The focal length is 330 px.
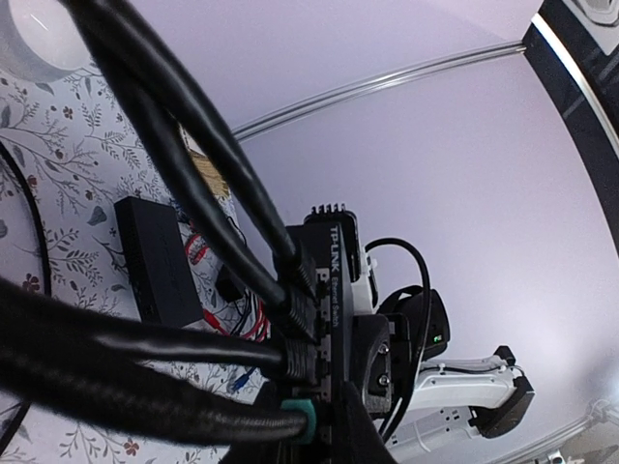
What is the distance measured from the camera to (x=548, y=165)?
2.303 feet

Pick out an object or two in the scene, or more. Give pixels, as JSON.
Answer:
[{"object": "teal-booted plug", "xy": [298, 418]}]

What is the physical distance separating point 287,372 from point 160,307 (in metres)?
0.295

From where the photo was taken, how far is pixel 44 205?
233mm

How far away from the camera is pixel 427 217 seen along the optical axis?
2.448ft

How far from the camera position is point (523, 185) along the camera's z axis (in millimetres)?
710

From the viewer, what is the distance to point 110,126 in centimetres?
36.8

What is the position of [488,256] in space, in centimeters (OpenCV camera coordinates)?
(43.2, 6.9, 70.0)

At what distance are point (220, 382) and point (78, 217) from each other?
29.5 cm

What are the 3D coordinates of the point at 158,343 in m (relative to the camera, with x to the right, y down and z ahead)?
(-0.024, 0.019, 0.048)

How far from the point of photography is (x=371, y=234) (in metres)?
0.763

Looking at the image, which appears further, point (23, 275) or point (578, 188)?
point (578, 188)

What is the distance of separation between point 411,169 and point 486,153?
8.31 inches

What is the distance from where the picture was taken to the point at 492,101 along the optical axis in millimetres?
761

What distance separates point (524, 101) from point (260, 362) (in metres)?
0.994

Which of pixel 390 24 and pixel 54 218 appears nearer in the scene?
pixel 54 218

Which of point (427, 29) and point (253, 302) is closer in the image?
point (253, 302)

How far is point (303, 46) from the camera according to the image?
631 mm
